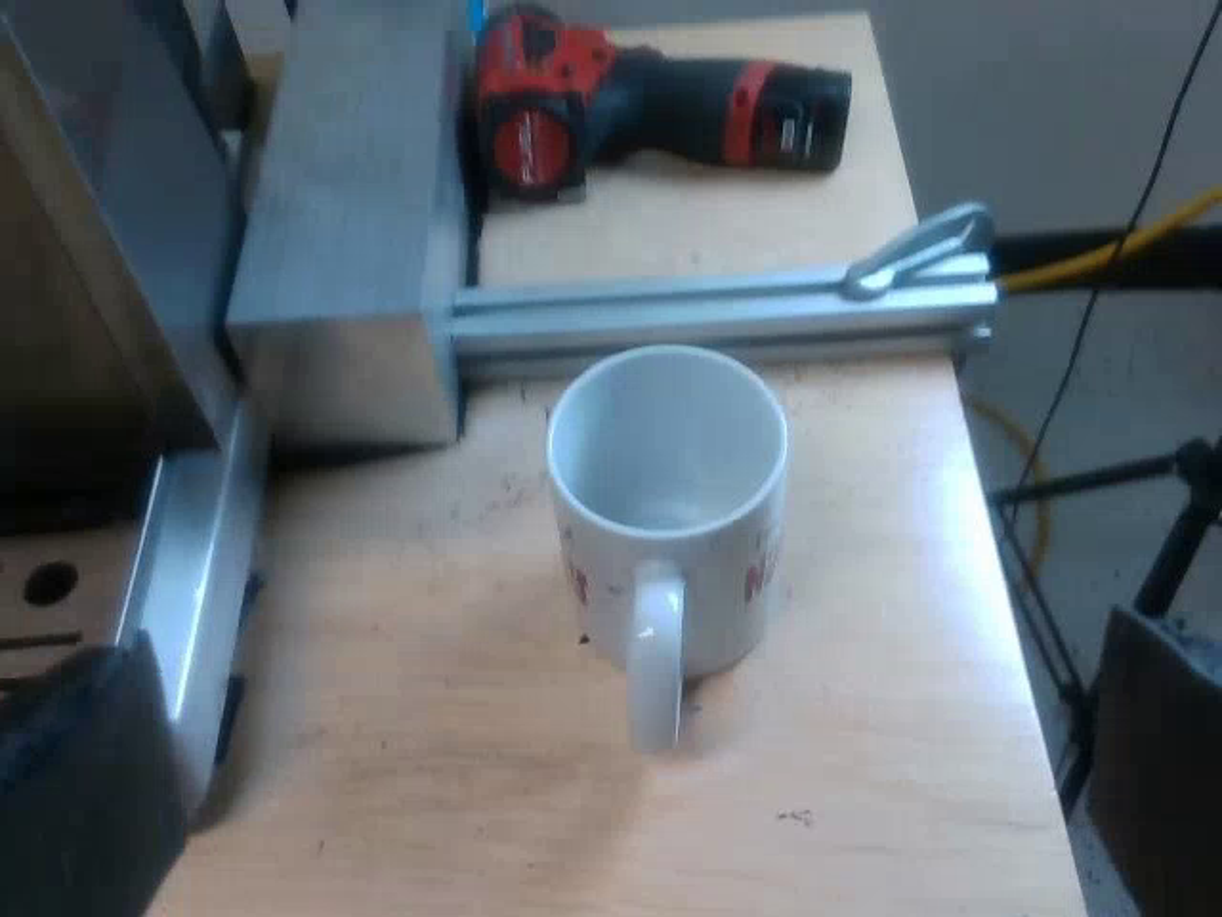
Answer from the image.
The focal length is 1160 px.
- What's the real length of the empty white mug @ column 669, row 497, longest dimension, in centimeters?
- 12.5 centimeters
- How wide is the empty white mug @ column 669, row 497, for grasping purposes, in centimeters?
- 7.5 centimeters
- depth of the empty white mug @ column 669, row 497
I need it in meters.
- 0.453 meters
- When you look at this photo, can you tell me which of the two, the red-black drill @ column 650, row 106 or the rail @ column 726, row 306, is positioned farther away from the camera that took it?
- The red-black drill
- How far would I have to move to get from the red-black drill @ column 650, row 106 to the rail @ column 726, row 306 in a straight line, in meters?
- 0.147 meters
